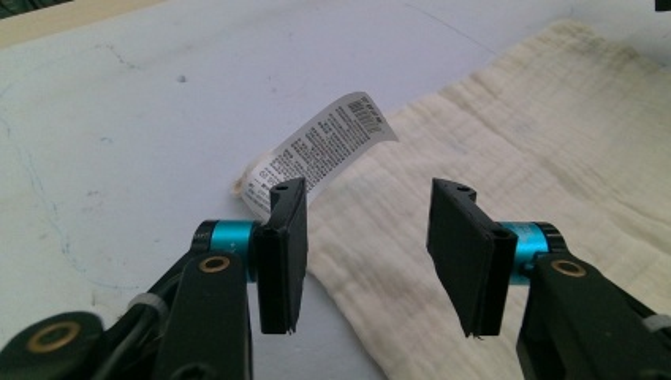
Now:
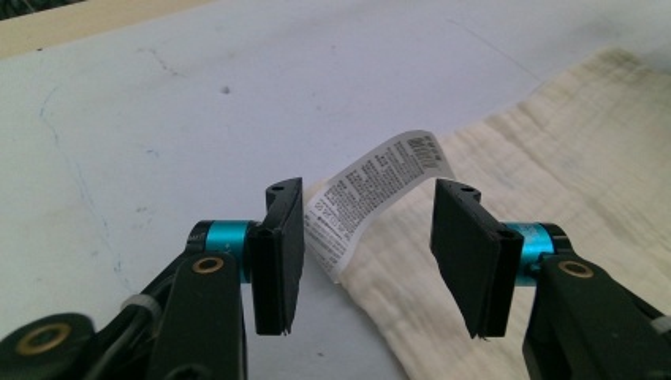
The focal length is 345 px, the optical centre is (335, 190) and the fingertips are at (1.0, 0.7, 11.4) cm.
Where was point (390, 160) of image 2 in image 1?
[333, 127]
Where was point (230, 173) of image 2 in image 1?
[184, 155]
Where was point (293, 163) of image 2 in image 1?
[248, 143]
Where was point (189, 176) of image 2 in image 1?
[143, 160]
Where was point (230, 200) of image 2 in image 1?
[184, 180]
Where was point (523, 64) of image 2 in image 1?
[478, 39]
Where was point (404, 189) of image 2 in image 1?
[352, 156]
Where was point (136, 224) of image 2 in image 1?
[87, 207]
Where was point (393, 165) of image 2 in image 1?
[337, 131]
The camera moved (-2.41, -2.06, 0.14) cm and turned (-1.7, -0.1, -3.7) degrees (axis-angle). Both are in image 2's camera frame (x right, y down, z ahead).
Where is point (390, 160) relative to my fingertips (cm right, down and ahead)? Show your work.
In image 1: (333, 127)
Lens distortion: small
Corrected for the turn = (333, 127) rotated by (1.7, 0.1, 3.7) degrees = (338, 116)
Shift in x = 338 − 390 = -52 px
Pixels from centre = 338 − 335 = 3 px
Depth = (focal length × move right − pixels from centre × move ahead) / shift = (345 × (-2.41) − 3 × 0.14) / (-52) = (-831.45 − 0.42) / (-52) = -831.87 / (-52) = 16.0 cm
Right of the camera = (x − centre x) × depth / focal length = (390 − 335) × 16.0 / 345 = 2.6 cm
Down from the camera = (y − centre y) × depth / focal length = (160 − 190) × 16.0 / 345 = -1.4 cm
Offset = (right, down, depth) − fingertips = (2.6, -1.4, 16.0) − (1.0, 0.7, 11.4) = (1.6, -2.1, 4.6) cm
Between the fingers? no
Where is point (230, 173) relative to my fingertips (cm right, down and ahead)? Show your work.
In image 1: (184, 155)
Lens distortion: small
Corrected for the turn = (184, 155) rotated by (1.7, 0.1, 3.7) degrees = (187, 135)
Shift in x = 187 − 230 = -43 px
Pixels from centre = 187 − 335 = -148 px
Depth = (focal length × move right − pixels from centre × move ahead) / shift = (345 × (-2.41) − (-148) × 0.14) / (-43) = (-831.45 − (-20.72)) / (-43) = -810.73 / (-43) = 18.9 cm
Right of the camera = (x − centre x) × depth / focal length = (230 − 335) × 18.9 / 345 = -5.8 cm
Down from the camera = (y − centre y) × depth / focal length = (173 − 190) × 18.9 / 345 = -0.9 cm
Offset = (right, down, depth) − fingertips = (-5.8, -0.9, 18.9) − (1.0, 0.7, 11.4) = (-6.8, -1.6, 7.5) cm
Between the fingers? no
